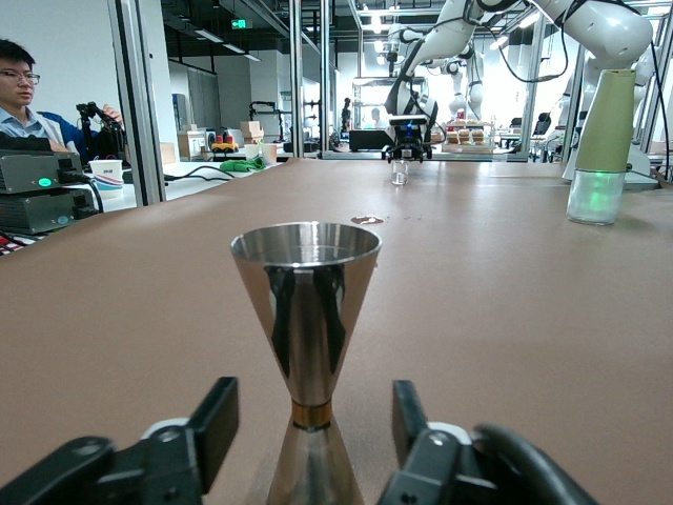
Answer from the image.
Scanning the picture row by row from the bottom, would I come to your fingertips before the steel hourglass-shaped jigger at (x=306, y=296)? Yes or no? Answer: yes
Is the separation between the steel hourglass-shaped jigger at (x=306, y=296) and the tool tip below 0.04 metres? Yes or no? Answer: no
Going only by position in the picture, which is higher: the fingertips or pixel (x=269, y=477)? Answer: the fingertips
